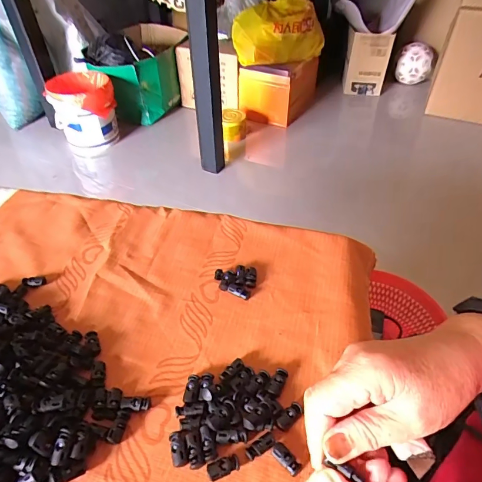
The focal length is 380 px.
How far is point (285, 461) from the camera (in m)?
0.316
